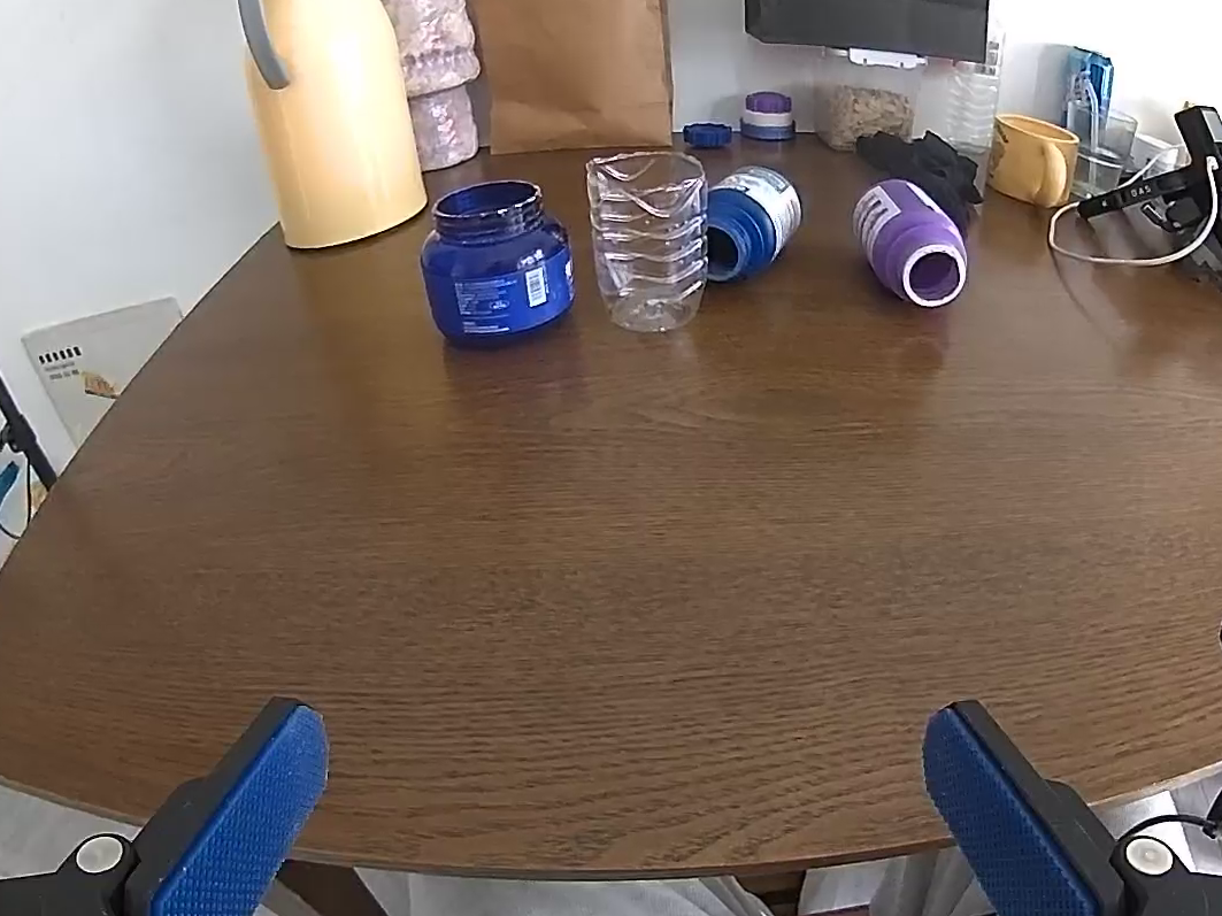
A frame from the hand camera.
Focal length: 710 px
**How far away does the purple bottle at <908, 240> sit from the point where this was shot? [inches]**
14.7 in

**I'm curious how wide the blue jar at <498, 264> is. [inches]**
3.3 in

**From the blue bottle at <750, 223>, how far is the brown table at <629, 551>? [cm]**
24.2 cm

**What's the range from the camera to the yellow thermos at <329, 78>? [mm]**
437 mm

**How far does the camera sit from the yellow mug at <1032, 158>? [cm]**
54.1 cm

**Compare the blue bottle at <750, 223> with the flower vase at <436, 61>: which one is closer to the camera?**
The blue bottle

